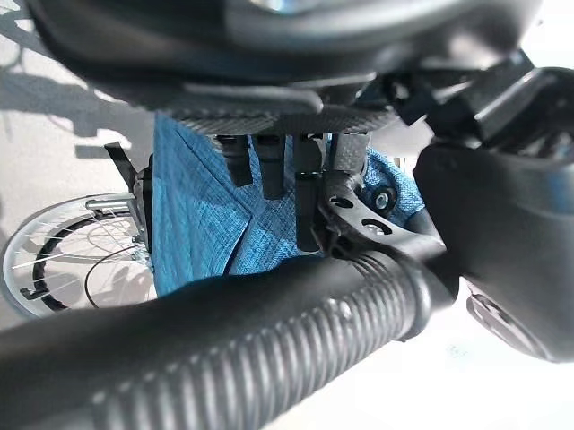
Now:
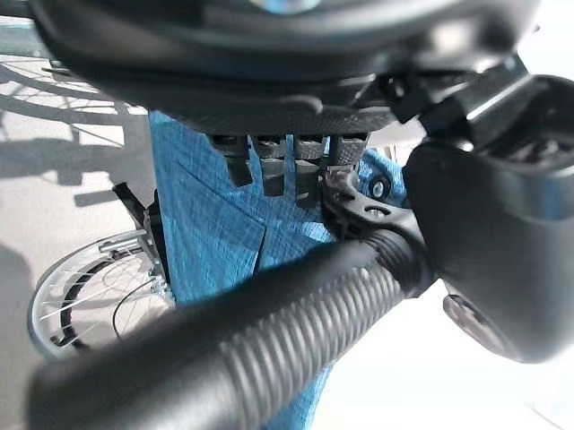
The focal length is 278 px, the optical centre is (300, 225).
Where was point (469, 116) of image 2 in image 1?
moved
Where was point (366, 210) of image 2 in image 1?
[363, 223]
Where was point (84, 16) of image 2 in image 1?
on the gripper
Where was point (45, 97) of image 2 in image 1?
hidden
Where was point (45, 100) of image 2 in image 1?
hidden
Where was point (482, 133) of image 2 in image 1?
moved
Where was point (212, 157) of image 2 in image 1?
hidden
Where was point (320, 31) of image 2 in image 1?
moved
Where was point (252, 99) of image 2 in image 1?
on the gripper
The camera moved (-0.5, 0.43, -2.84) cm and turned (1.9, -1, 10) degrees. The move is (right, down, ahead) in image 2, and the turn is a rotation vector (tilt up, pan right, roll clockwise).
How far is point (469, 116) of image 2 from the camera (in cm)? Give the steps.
Same point in image 1: it moved, so can't triangulate
Depth by eye ≈ 6.0 cm
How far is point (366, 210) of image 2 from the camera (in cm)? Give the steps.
Same point in image 1: (363, 223)
Lens distortion: small
Corrected for the turn = (363, 223) rotated by (-1.9, 1, -10) degrees = (368, 221)
Parallax in y = 221 - 210 = 11 px
Pixels from centre = 221 - 225 = -4 px
Depth = (focal length × move down - pixels from centre × move ahead) / parallax = (278 × 0.43 - (-4) × (-2.84)) / 11 = (119.54 - 11.36) / 11 = 108.18 / 11 = 9.8 cm
